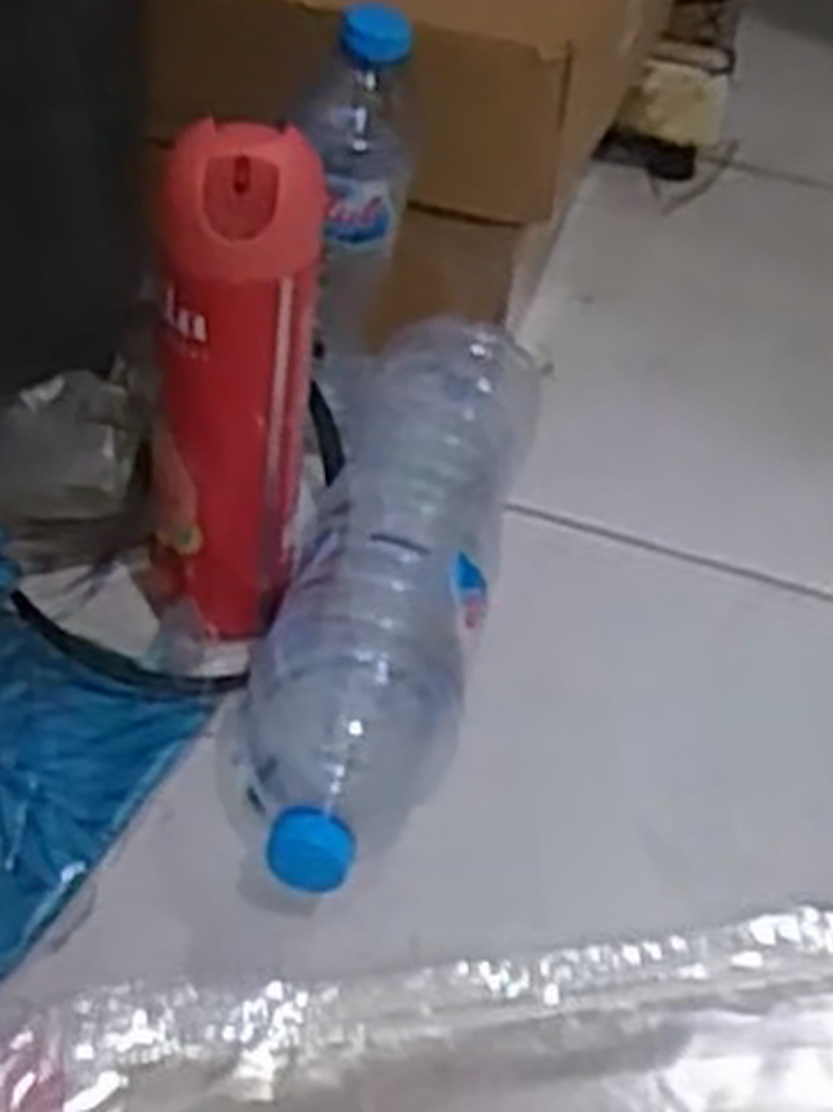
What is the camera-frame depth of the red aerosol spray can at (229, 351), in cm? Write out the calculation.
Edge pixels: (248, 122), (203, 635)
True span across the line of sight: about 21.4 cm
Apparent span = sqrt((248 - 203)^2 + (635 - 122)^2) = 515 px
Focal length: about 1770 px
Distance = focal length * true span / apparent span = 1770 * 21.4 / 515 = 73.5 cm
